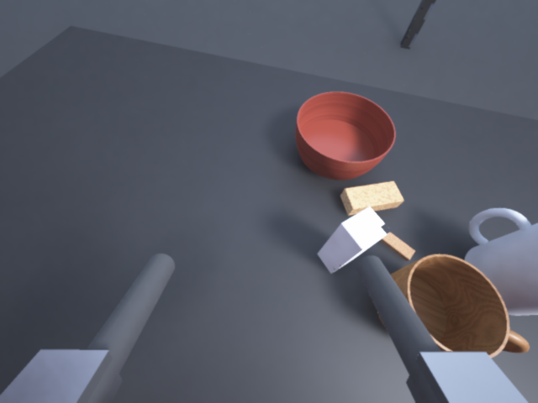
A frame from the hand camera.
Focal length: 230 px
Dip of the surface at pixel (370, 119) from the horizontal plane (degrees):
82°
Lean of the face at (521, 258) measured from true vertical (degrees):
0°
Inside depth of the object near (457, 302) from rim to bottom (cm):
7.2 cm
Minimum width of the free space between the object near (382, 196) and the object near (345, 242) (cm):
4.3 cm
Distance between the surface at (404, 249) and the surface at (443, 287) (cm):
5.6 cm
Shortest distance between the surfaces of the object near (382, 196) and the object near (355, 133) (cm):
1.8 cm
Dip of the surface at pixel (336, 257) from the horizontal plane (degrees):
90°
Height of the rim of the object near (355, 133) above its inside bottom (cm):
4.9 cm
